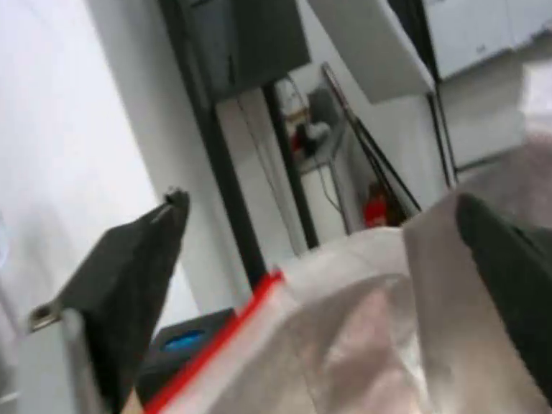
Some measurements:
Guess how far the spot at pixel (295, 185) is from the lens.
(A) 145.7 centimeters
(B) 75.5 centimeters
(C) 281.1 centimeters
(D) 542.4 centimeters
A
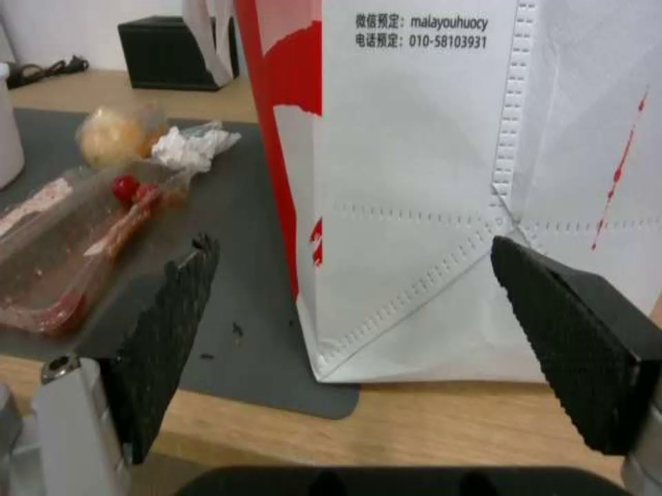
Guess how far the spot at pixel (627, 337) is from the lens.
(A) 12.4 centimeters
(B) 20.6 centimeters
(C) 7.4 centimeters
C
